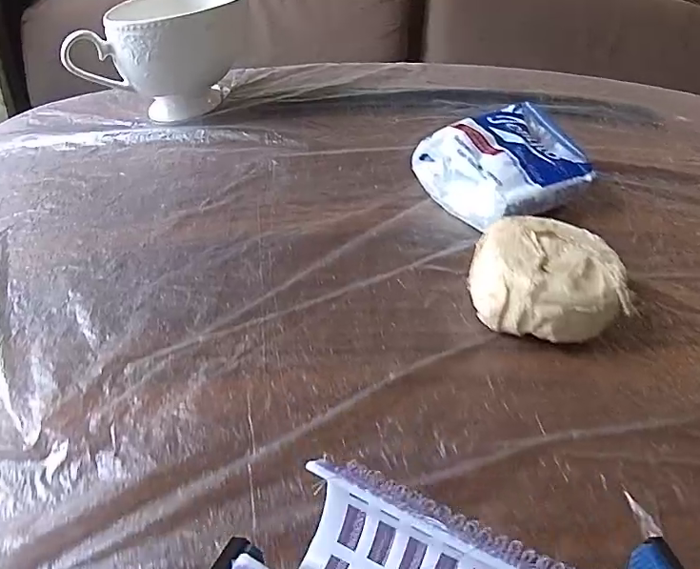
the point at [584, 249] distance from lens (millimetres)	204
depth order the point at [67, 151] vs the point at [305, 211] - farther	point at [67, 151]
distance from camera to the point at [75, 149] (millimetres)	326
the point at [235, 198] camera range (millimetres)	272
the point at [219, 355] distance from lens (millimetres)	198
